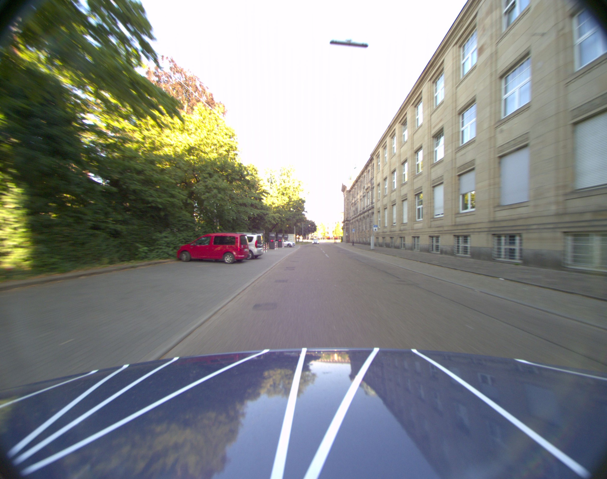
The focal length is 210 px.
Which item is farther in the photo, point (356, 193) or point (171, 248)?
point (356, 193)

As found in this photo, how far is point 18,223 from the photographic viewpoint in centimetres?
644

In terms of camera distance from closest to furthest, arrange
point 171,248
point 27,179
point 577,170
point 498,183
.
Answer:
point 27,179, point 577,170, point 498,183, point 171,248

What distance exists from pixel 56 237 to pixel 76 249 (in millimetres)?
848

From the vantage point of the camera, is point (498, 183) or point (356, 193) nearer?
point (498, 183)

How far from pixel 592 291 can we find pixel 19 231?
1692 centimetres

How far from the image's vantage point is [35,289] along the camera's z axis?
6.22 m

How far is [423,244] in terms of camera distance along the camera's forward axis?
19.0 m

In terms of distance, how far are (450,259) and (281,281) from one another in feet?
38.8

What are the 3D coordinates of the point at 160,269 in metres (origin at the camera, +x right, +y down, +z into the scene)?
(-7.09, 1.34, 10.48)

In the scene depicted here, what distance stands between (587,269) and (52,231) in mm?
19190

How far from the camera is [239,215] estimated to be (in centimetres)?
2564

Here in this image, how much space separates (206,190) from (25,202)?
30.3 ft

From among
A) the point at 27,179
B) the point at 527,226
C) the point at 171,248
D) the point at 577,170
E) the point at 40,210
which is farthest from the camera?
the point at 171,248

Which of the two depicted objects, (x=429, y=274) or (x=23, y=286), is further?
(x=429, y=274)

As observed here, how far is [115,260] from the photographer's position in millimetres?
9841

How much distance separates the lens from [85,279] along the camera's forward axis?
7.62 meters

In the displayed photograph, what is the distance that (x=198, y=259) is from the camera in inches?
493

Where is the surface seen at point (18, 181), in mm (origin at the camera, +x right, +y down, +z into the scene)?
(-8947, -1878, 6674)

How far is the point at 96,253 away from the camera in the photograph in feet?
29.5

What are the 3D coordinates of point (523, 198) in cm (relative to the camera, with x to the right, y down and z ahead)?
(1054, -206, 1026)

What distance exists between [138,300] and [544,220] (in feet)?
49.4

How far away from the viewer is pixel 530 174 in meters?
9.72
